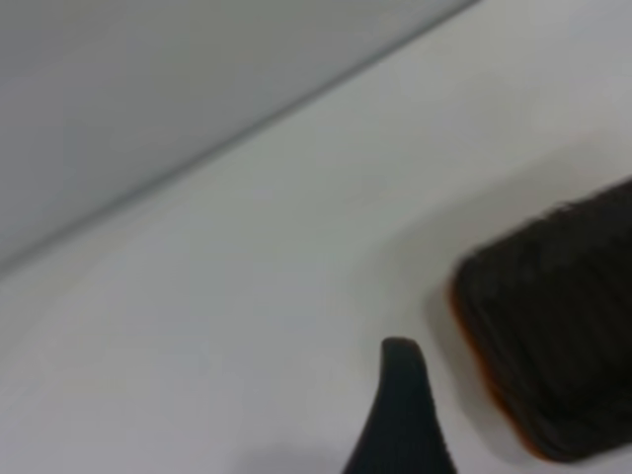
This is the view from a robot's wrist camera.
Input: Report the depth value at the point seen at (x=553, y=335). (Unit: centimeters) Just the number.
Output: 54.2
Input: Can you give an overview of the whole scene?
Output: The view looks down at a plain whitish surface whose edge runs diagonally across the upper left, with a grey area beyond it. A dark object with rounded corners and an orange-brown edge sits on the right, partly cut off by the frame. A black fingertip, likely part of the gripper, pokes up from the bottom, and the whole image is blurry.
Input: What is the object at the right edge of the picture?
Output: A dark, blocky object with an orange-brown edge
Input: camera to point (x=384, y=330) distance pls
(Unit: centimeters) Just the number.
Output: 65.2
Input: What is the distance between the camera and point (x=491, y=256) (centimeters)? Just the number.
Output: 55.6
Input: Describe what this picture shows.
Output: A blurry close view shows a pale, smooth surface with a dark, blocky object on the right and a black gripper finger at the bottom.
